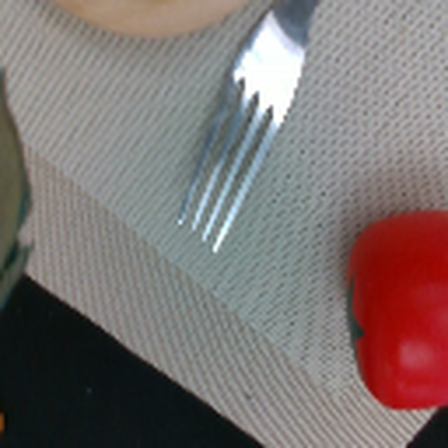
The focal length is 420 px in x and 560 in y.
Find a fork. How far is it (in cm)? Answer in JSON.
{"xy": [264, 78], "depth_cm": 14.6}
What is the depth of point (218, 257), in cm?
17.4
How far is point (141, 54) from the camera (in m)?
0.14
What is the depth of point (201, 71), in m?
0.15
